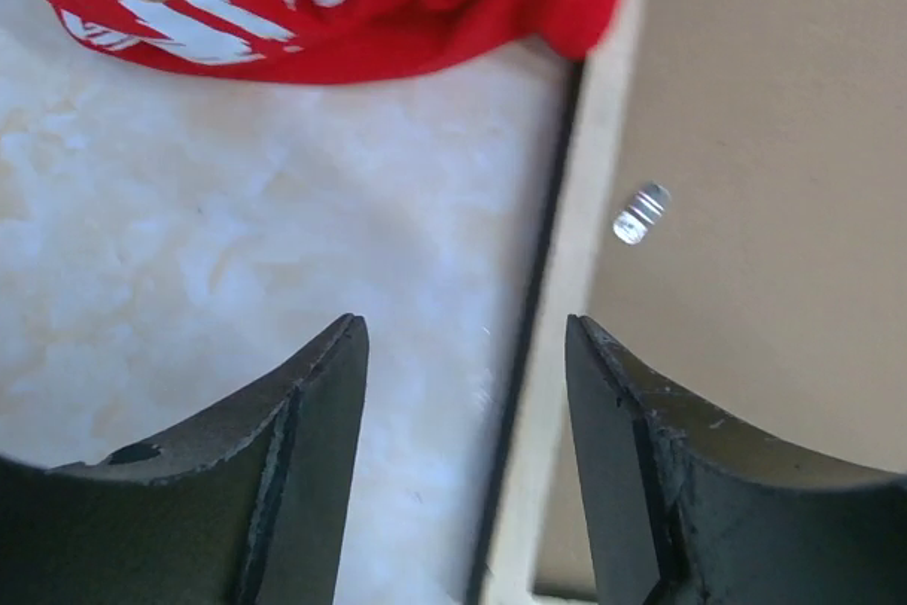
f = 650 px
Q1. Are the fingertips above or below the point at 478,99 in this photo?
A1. below

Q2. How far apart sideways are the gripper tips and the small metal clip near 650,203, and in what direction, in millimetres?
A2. 64 right

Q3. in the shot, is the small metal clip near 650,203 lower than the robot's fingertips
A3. no

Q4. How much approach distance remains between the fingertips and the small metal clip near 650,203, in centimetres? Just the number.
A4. 7.5

